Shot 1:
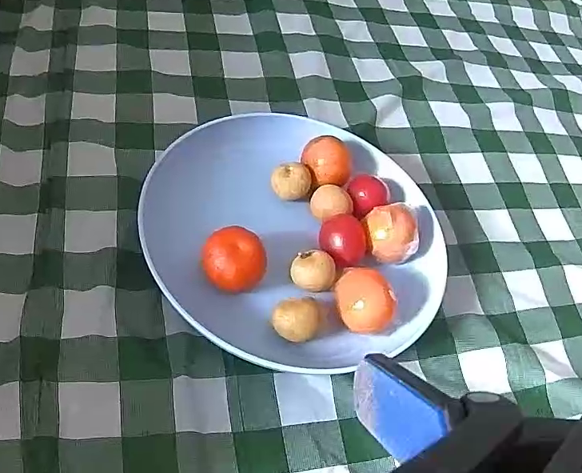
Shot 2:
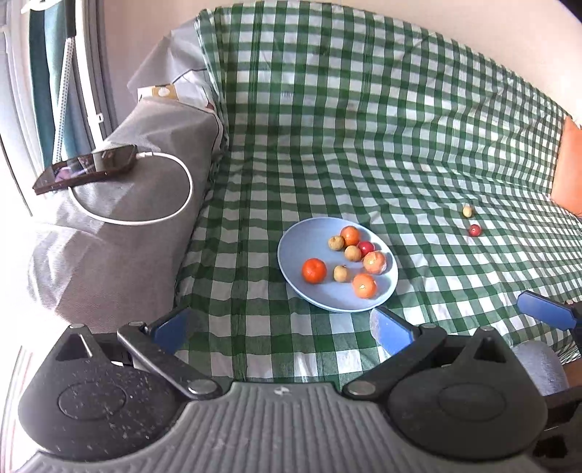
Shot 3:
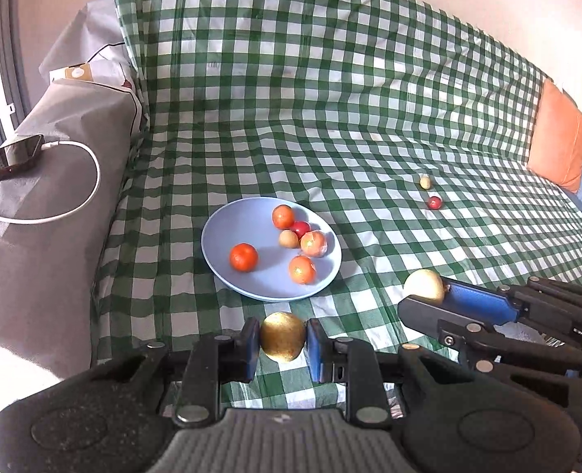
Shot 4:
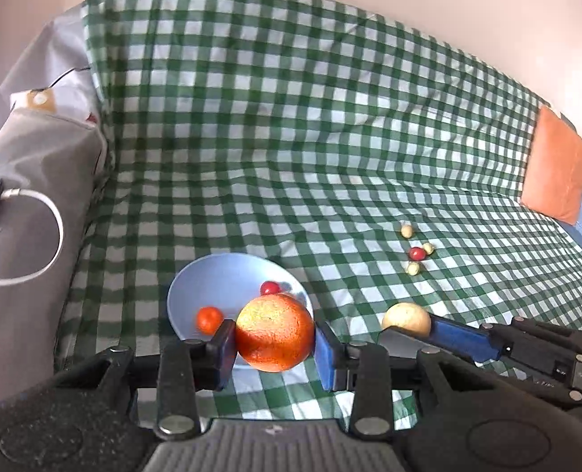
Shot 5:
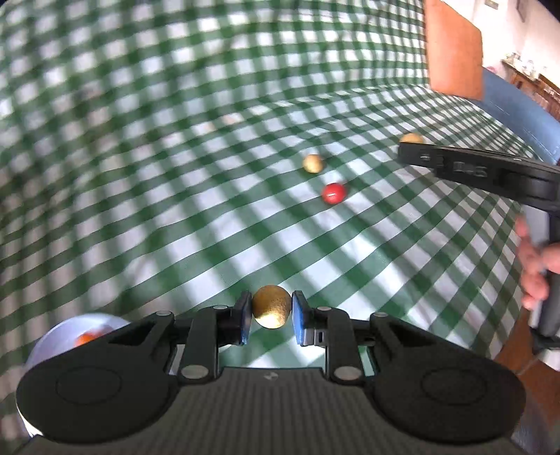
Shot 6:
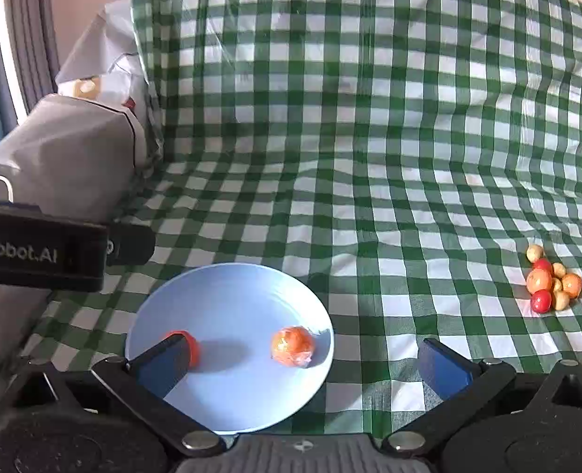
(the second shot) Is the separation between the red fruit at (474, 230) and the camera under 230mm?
no
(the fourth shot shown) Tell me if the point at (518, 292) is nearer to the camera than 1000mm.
yes
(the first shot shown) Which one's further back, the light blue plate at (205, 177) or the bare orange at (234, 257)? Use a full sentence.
Given the light blue plate at (205, 177) and the bare orange at (234, 257), the farther one from the lens is the light blue plate.
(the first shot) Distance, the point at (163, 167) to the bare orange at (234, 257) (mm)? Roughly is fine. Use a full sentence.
In the real scene, the point at (163, 167) and the bare orange at (234, 257) are separated by 78mm, point to point.
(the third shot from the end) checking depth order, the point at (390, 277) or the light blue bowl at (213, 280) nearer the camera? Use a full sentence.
Between the point at (390, 277) and the light blue bowl at (213, 280), the lens is nearest to the light blue bowl at (213, 280).
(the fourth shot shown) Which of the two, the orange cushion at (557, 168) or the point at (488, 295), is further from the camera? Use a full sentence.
Of the orange cushion at (557, 168) and the point at (488, 295), the camera is farther from the orange cushion at (557, 168).
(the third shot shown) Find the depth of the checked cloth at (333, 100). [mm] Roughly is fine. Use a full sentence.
The photo places the checked cloth at (333, 100) at a depth of 704mm.
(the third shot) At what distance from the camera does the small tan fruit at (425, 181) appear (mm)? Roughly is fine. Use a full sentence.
The small tan fruit at (425, 181) has a depth from the camera of 626mm.
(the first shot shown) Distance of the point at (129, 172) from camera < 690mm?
yes
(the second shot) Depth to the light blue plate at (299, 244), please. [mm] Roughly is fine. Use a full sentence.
From where the picture was taken, the light blue plate at (299, 244) is about 433mm away.
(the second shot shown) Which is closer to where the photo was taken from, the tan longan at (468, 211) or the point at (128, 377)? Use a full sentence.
For the tan longan at (468, 211) versus the point at (128, 377), closer to the camera is the point at (128, 377).
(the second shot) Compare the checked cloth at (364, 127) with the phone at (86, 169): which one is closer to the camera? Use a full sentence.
The checked cloth at (364, 127) and the phone at (86, 169) differ in depth, and the closer of them is the phone.
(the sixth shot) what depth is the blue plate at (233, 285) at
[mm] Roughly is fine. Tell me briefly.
The depth of the blue plate at (233, 285) is 366mm.
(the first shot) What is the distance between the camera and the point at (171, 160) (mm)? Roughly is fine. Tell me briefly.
The depth at the point at (171, 160) is 361mm.
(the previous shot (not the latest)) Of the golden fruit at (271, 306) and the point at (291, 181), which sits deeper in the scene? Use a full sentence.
Out of the golden fruit at (271, 306) and the point at (291, 181), the one further from the camera is the point at (291, 181).
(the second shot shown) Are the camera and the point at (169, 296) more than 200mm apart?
yes
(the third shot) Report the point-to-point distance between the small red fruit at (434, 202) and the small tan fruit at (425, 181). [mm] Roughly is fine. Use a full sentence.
The distance from the small red fruit at (434, 202) to the small tan fruit at (425, 181) is 67mm.
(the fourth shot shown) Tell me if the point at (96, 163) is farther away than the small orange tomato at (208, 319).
yes
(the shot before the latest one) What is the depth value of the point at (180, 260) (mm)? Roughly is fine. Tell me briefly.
The depth of the point at (180, 260) is 279mm.
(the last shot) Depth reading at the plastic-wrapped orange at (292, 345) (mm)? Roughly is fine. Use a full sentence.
Seen from the camera, the plastic-wrapped orange at (292, 345) lies at a depth of 287mm.
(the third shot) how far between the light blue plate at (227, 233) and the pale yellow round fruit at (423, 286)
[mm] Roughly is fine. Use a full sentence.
The light blue plate at (227, 233) and the pale yellow round fruit at (423, 286) sit about 319mm from each other.
